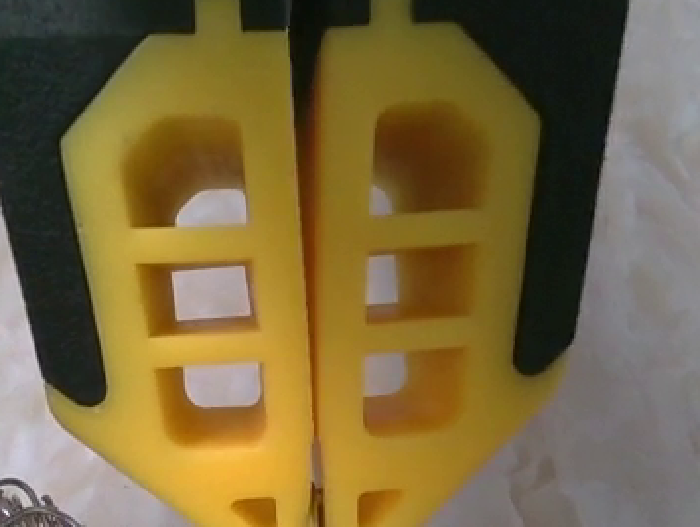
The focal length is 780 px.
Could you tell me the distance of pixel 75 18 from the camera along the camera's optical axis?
0.205 ft

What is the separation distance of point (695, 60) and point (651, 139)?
0.220ft

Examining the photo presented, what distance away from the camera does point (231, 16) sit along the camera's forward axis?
2.53 inches

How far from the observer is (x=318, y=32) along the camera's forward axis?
6.7 centimetres

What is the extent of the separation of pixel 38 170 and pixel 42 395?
0.710ft

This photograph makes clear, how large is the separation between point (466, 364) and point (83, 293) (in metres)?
0.038

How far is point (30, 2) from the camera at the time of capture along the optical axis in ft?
0.203

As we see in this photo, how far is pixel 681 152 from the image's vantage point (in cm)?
39.2

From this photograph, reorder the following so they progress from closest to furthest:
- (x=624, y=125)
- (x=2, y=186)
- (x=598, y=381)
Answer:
(x=2, y=186), (x=598, y=381), (x=624, y=125)

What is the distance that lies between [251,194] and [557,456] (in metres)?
0.260

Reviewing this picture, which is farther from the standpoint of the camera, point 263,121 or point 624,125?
point 624,125

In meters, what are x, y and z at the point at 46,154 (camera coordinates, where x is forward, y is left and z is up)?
(0.065, 0.026, 0.009)

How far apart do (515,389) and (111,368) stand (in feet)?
0.133

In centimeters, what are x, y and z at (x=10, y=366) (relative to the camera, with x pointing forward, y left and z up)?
(26.1, 11.8, -3.5)

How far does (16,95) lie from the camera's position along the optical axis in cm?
6.3

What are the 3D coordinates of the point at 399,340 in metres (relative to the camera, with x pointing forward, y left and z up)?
(0.076, -0.005, -0.008)

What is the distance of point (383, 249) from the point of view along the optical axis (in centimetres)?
7.3

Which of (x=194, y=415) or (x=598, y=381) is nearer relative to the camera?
(x=194, y=415)

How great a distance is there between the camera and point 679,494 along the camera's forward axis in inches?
12.00

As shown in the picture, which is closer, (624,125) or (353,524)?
(353,524)

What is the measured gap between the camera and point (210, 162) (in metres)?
0.077

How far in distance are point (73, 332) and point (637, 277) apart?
318 mm

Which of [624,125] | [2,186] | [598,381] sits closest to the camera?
[2,186]
